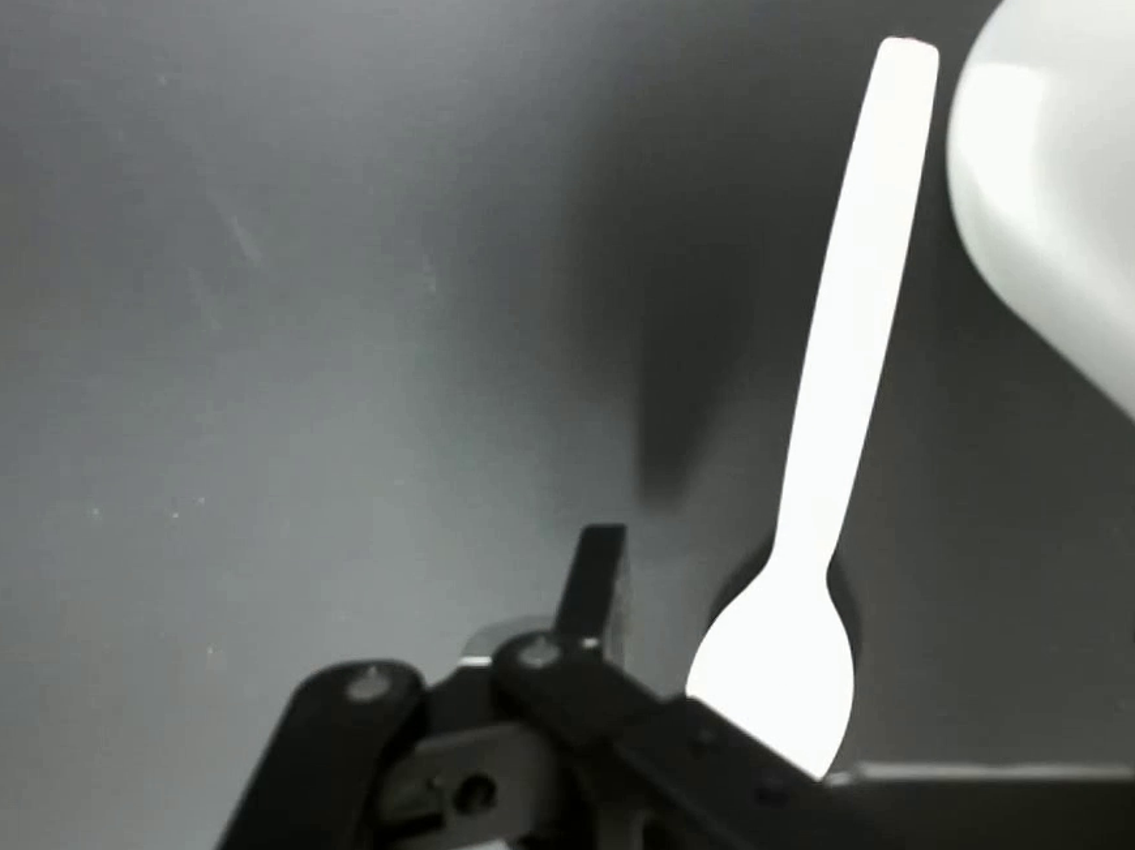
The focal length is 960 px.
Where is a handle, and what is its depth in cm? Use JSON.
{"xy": [866, 250], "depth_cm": 16.3}
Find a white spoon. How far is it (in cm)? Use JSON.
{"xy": [774, 657], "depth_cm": 18.7}
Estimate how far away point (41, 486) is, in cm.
17.6
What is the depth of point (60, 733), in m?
0.19
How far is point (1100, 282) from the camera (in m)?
0.10
